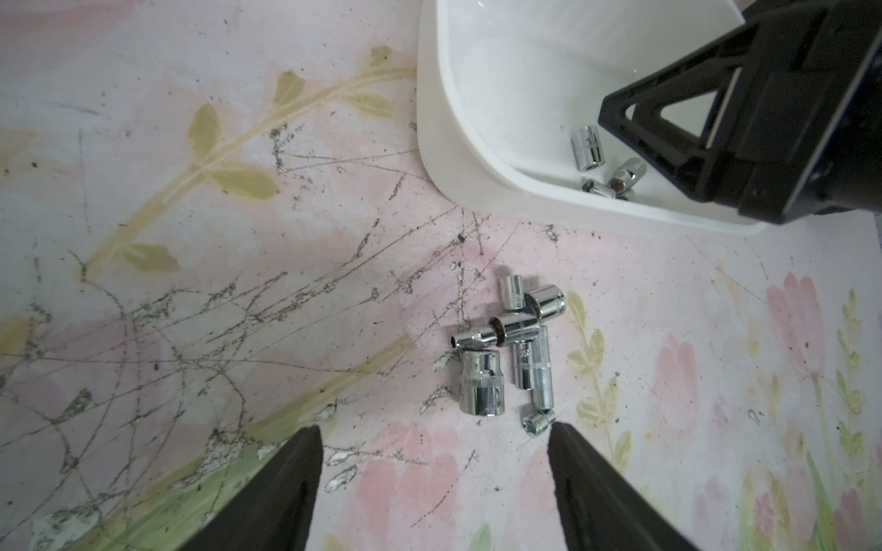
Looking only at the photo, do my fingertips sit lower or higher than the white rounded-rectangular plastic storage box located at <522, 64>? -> The fingertips are lower in the photo.
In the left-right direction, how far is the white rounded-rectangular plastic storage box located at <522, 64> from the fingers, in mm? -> About 60mm right.
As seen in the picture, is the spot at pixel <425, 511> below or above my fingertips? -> The spot at pixel <425, 511> appears below the fingertips in the picture.
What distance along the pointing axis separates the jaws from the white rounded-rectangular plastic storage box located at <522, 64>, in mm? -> Something like 190mm.
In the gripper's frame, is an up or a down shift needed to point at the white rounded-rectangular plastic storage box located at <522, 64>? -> Go up.
